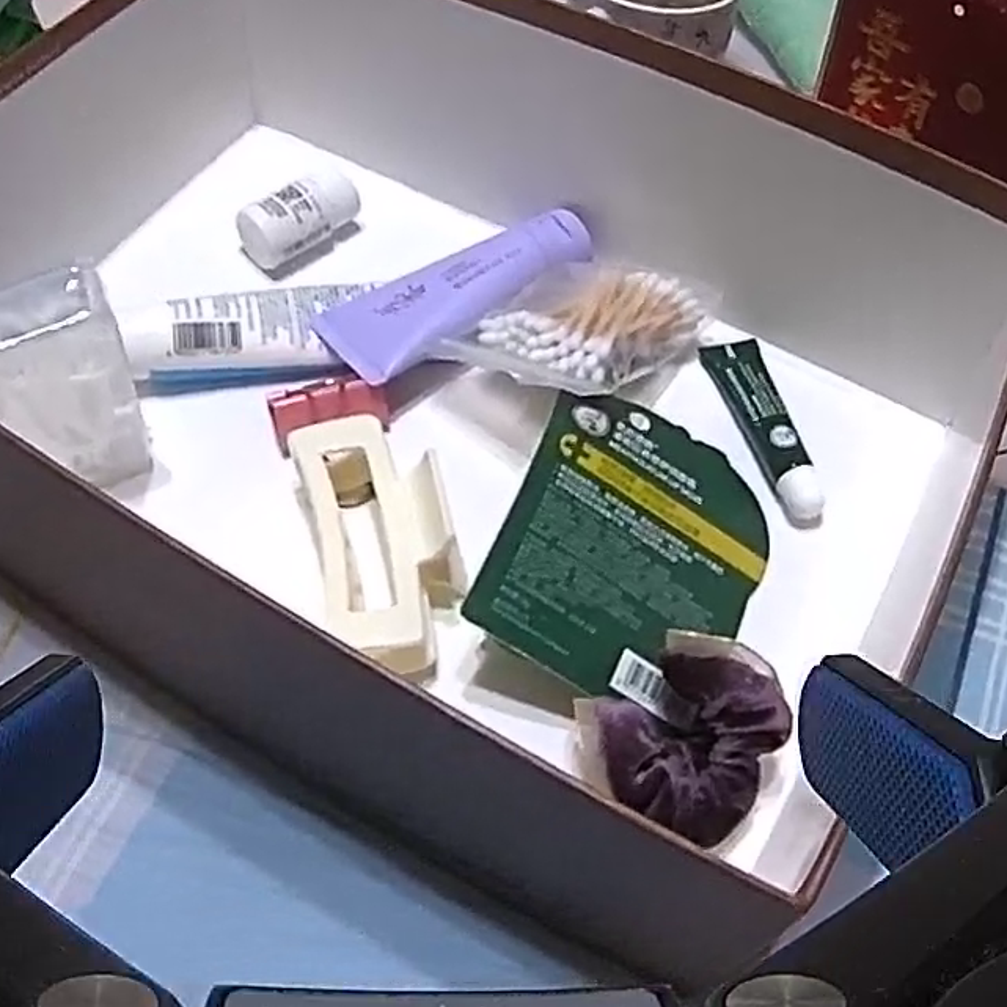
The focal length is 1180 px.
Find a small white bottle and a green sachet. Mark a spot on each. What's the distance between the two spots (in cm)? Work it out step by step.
Small white bottle: pixel (299, 219), depth ~ 46.6 cm
Green sachet: pixel (618, 533), depth ~ 36.9 cm
Offset in the image plane ~ 16.0 cm
Depth offset = 46.6 - 36.9 = 9.7 cm
Total distance = sqrt(offset in the image plane**2 + depth offset**2) = sqrt(16.0**2 + 9.7**2) = 18.7 cm
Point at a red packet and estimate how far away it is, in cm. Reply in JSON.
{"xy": [963, 54], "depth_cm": 40.3}
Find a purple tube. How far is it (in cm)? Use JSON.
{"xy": [456, 292], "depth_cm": 43.4}
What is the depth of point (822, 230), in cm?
40.4
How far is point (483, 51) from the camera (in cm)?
43.8
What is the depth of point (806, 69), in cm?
55.5
